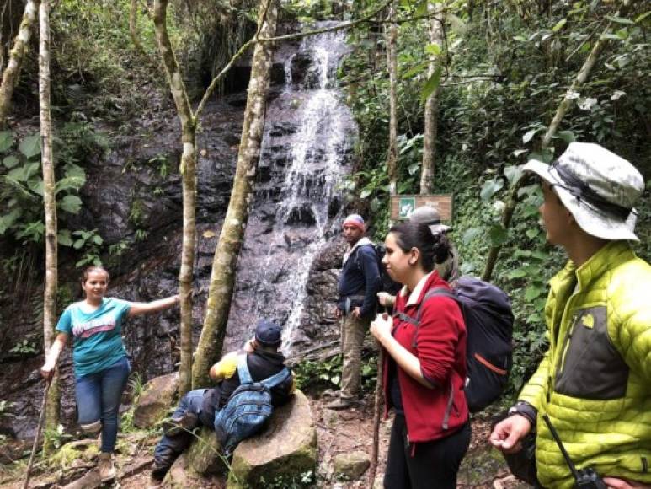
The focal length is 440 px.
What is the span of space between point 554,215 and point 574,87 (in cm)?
263

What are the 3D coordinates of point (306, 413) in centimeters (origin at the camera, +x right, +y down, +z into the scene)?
(-18, 157, 409)

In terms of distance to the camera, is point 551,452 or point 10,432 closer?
point 551,452

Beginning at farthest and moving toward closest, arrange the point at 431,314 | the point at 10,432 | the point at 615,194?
the point at 10,432
the point at 431,314
the point at 615,194

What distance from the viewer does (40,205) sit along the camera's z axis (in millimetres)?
9273

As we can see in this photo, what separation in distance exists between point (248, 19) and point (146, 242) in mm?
6303

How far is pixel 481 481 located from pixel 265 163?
881cm

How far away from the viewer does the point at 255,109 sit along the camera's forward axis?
488cm

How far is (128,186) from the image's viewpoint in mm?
10492

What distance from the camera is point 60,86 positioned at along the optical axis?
36.2 ft

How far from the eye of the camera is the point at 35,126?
10.5 metres

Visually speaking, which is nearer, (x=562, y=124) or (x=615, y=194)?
(x=615, y=194)

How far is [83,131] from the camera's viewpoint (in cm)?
1050

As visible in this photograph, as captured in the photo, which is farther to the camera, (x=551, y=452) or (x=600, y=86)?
(x=600, y=86)

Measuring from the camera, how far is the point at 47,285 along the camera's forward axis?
6.12m

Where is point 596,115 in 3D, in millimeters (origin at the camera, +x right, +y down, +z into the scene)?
(3047, -1452, 4953)

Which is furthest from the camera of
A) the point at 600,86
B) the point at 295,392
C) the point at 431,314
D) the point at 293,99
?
the point at 293,99

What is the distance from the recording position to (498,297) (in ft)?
8.54

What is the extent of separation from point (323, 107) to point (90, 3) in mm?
6805

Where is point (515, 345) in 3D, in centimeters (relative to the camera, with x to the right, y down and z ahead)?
(196, 104, 454)

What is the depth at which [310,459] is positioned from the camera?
3.72 meters

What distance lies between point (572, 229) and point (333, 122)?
10.2 meters

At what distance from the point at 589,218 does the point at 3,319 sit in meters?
10.5
